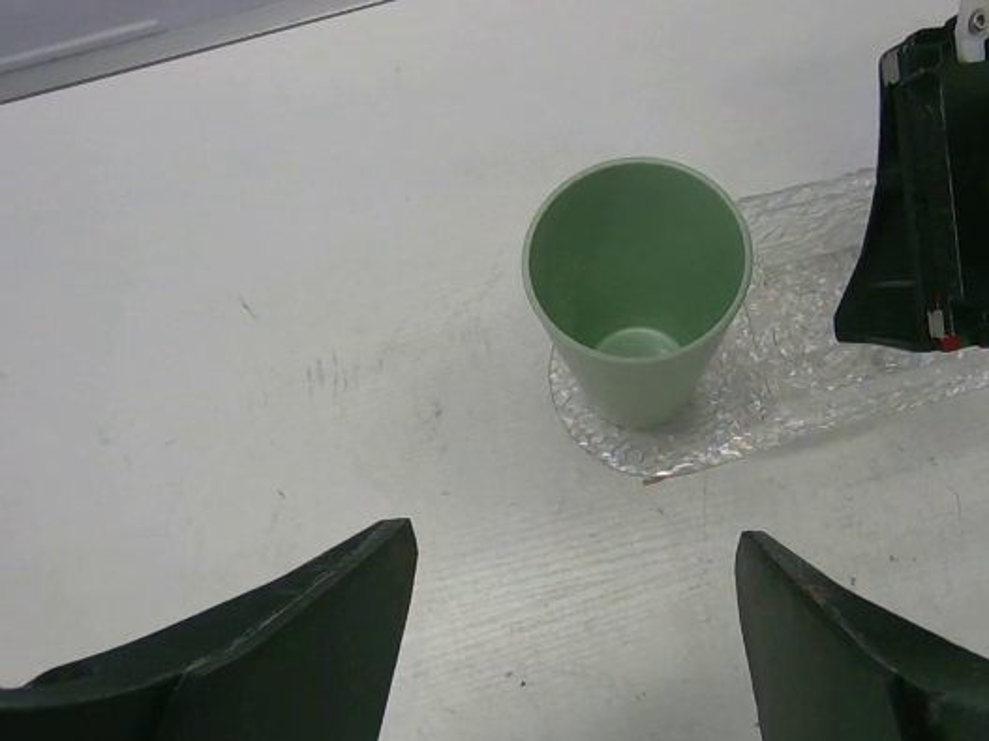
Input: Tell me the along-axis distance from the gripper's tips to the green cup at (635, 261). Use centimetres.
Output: 21.0cm
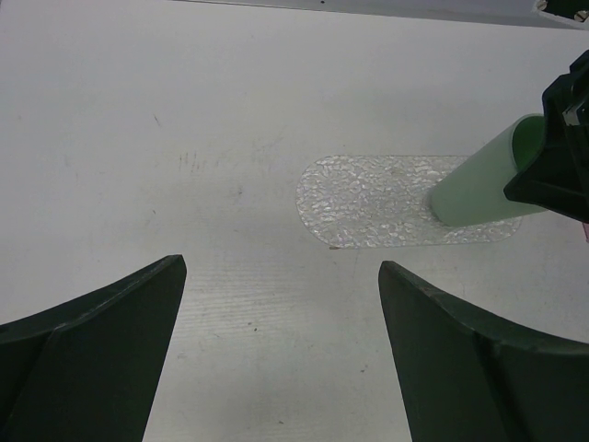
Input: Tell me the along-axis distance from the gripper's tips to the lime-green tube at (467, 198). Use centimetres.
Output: 17.7cm
